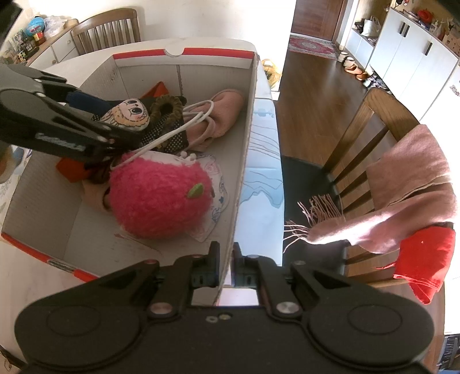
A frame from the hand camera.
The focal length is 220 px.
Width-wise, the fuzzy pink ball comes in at 63 millimeters.
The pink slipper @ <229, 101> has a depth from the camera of 252 millimeters.
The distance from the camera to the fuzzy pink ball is 154 millimeters.
